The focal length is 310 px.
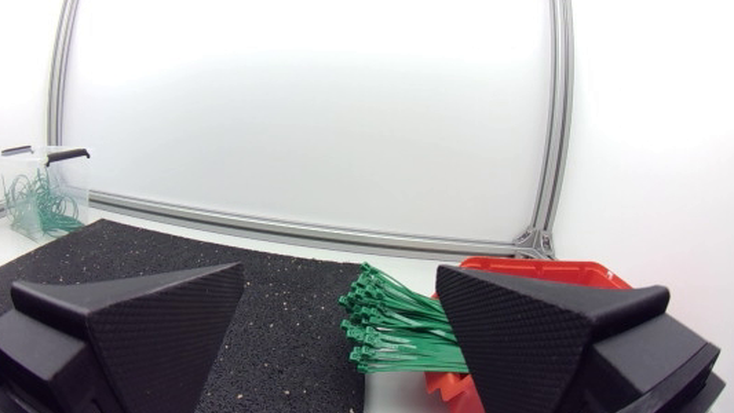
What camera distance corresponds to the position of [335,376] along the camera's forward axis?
0.275 metres

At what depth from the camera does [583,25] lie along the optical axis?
43.9cm

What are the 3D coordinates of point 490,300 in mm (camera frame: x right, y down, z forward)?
(35, 26, 80)

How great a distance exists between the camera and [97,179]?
0.634 metres

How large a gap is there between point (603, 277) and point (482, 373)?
0.326 m

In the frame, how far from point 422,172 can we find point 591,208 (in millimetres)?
346

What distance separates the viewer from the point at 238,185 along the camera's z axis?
631 mm

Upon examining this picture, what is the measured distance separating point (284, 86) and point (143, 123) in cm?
37.6

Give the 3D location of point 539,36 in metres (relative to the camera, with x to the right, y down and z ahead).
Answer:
(0.385, -0.362, 0.536)

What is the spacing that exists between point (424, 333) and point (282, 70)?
541 mm

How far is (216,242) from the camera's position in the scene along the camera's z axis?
1.856 ft

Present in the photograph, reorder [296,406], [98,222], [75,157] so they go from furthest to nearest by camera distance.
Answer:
1. [98,222]
2. [75,157]
3. [296,406]

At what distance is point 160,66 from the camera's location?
0.563 meters

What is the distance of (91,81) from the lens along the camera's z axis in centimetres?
56.4

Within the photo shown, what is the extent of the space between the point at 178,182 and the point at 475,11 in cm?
76.1

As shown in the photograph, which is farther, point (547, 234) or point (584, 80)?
point (547, 234)

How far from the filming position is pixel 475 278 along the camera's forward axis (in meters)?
0.088

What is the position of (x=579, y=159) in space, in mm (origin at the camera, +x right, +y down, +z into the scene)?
(419, -86, 509)

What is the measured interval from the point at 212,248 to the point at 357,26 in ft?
1.652

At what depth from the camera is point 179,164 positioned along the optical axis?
0.621 meters

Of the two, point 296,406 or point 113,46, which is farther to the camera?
point 113,46

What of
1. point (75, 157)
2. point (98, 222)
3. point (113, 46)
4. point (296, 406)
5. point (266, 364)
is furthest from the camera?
point (113, 46)
